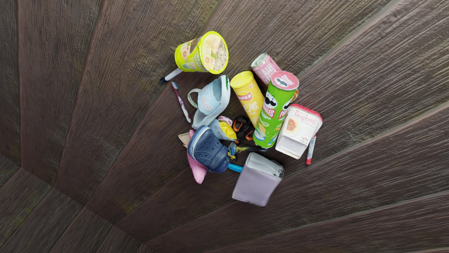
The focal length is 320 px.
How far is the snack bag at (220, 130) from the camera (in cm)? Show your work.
Edge pixels: (214, 119), (233, 141)
True span across the view ≈ 10.2 cm
Apparent span = √((233 - 214)² + (141 - 119)²) = 29 px
Depth = focal length × true span / apparent span = 320 × 10.2 / 29 = 112.6 cm
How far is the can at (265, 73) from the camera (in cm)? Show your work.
Edge pixels: (256, 57), (293, 100)
True span across the view ≈ 15.5 cm
Apparent span = √((293 - 256)² + (100 - 57)²) = 57 px
Depth = focal length × true span / apparent span = 320 × 15.5 / 57 = 87.0 cm
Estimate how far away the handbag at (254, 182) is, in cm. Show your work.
Edge pixels: (268, 159), (249, 203)
True span across the view ≈ 18.0 cm
Apparent span = √((268 - 249)² + (203 - 159)²) = 48 px
Depth = focal length × true span / apparent span = 320 × 18.0 / 48 = 120.0 cm
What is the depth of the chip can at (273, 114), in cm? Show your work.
Edge pixels: (287, 71), (263, 147)
True span across the view ≈ 21.6 cm
Apparent span = √((287 - 263)² + (147 - 71)²) = 80 px
Depth = focal length × true span / apparent span = 320 × 21.6 / 80 = 86.4 cm
